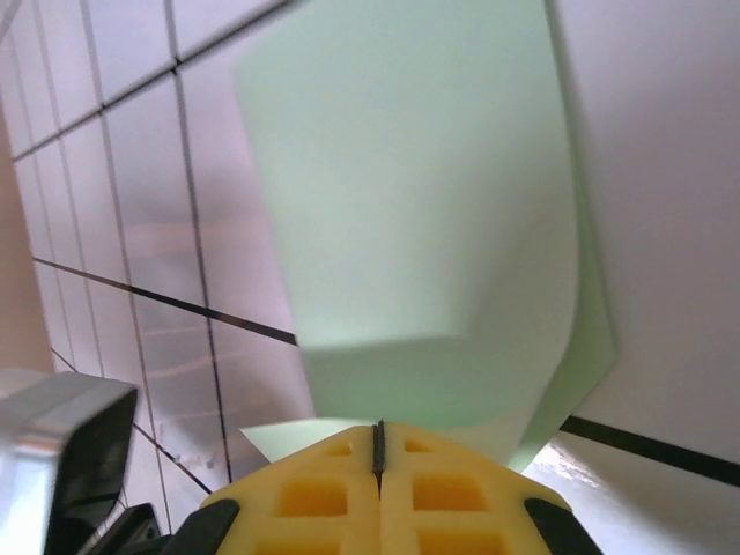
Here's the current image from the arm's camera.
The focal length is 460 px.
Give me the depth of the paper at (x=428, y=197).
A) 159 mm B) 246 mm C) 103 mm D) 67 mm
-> C) 103 mm
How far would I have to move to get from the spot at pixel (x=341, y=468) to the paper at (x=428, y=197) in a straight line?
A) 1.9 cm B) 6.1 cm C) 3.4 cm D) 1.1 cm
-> B) 6.1 cm
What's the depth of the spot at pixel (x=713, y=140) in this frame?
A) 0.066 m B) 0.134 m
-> A) 0.066 m
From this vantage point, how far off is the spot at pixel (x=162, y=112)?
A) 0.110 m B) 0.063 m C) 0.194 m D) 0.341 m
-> C) 0.194 m
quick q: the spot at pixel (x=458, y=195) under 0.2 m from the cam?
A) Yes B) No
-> A) Yes
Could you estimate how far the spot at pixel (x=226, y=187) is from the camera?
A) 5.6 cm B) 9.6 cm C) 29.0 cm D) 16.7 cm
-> D) 16.7 cm
